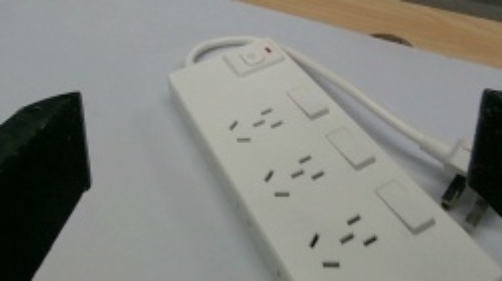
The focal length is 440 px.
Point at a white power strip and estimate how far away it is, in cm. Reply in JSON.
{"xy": [372, 257], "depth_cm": 20.2}
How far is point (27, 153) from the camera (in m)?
0.07
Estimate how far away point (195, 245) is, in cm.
23.9
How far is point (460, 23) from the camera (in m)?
0.41
